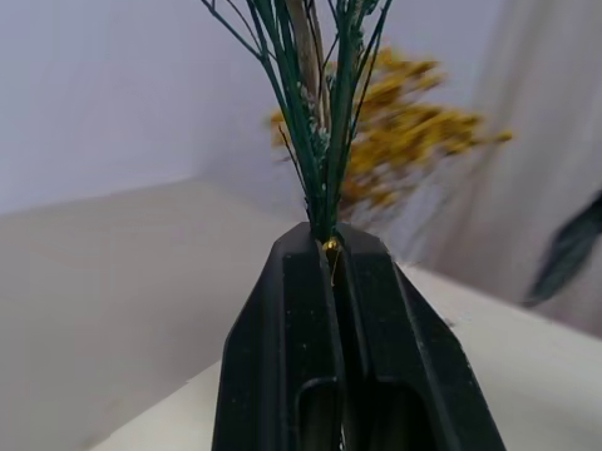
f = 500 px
what depth is the green stems at
Reply in plain English.
The green stems have a depth from the camera of 3.7 in.
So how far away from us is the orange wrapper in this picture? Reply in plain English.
I don't see an orange wrapper.
